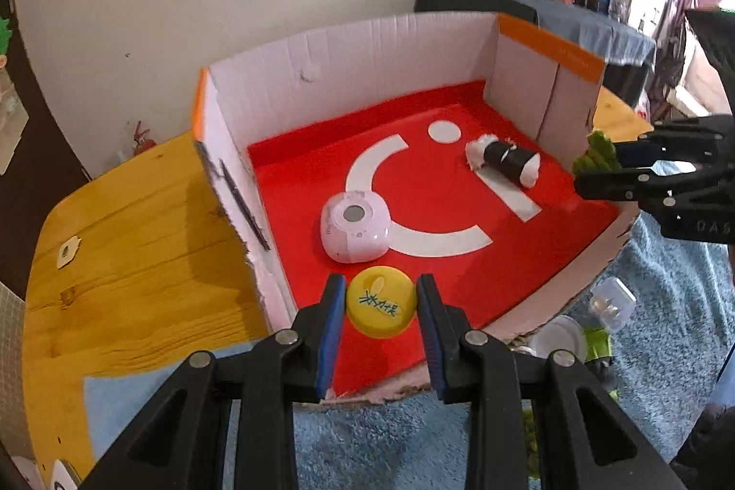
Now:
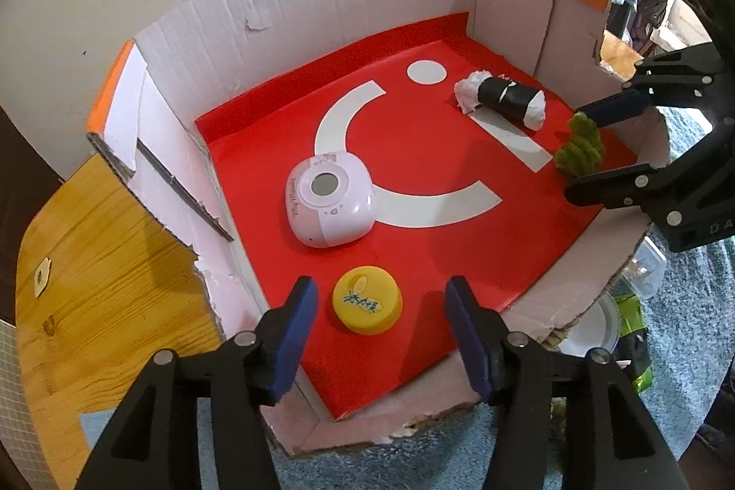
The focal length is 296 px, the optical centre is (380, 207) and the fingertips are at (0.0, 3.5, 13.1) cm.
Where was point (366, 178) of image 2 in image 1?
[386, 213]
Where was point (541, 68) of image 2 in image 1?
[543, 134]
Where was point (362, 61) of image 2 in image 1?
[391, 117]
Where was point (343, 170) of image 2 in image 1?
[369, 204]
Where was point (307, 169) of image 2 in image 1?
[341, 200]
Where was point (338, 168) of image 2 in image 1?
[365, 202]
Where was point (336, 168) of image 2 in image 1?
[363, 202]
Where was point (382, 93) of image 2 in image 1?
[405, 146]
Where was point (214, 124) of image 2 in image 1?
[263, 153]
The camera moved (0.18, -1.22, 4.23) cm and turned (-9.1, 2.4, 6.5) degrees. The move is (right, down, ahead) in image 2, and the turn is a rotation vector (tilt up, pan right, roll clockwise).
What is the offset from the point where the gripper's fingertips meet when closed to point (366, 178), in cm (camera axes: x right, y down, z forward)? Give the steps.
In image 1: (386, 213)
Lens distortion: small
Corrected for the turn = (386, 213) rotated by (9.1, -2.4, -6.5) degrees = (372, 166)
Disparity in y = 166 − 178 = -12 px
Pixels from centre = 166 − 207 = -41 px
Depth = (focal length × move down − pixels from centre × move ahead) / disparity = (296 × (-1.22) − (-41) × 4.23) / (-12) = (-361.12 − (-173.43)) / (-12) = -187.69 / (-12) = 15.6 cm
Right of the camera = (x − centre x) × depth / focal length = (366 − 380) × 15.6 / 296 = -0.7 cm
Down from the camera = (y − centre y) × depth / focal length = (178 − 207) × 15.6 / 296 = -1.5 cm
Offset = (right, down, depth) − fingertips = (-0.7, -1.5, 15.6) − (0.0, 3.5, 13.1) = (-0.7, -5.0, 2.5) cm
Between the fingers? no
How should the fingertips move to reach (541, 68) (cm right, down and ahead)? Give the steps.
In image 1: (543, 134)
Lens distortion: too large to triangulate
Estimated depth ≈ 21.4 cm
Right of the camera ≈ 14.3 cm
Down from the camera ≈ -12.3 cm
Offset = (right, down, depth) − fingertips = (14.3, -12.3, 21.4) − (0.0, 3.5, 13.1) = (14.3, -15.8, 8.3) cm
Between the fingers? no
